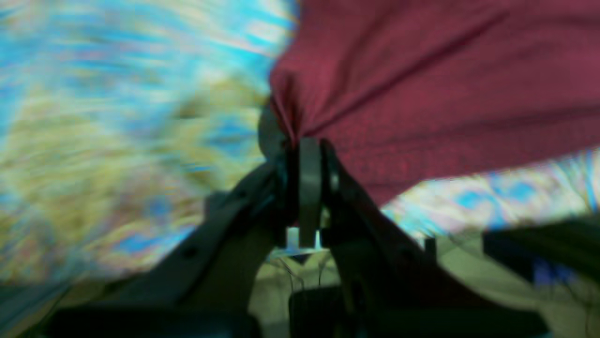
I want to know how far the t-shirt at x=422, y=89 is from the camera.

Roughly 17.3 cm from the viewpoint.

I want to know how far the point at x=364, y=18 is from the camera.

Roughly 17.4 cm from the viewpoint.

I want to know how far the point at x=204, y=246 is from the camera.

Roughly 6.4 cm from the viewpoint.

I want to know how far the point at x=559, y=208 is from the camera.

Roughly 19.3 cm from the viewpoint.

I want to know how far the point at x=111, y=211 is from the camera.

Roughly 18.2 cm from the viewpoint.

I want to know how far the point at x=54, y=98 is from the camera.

Roughly 17.2 cm from the viewpoint.

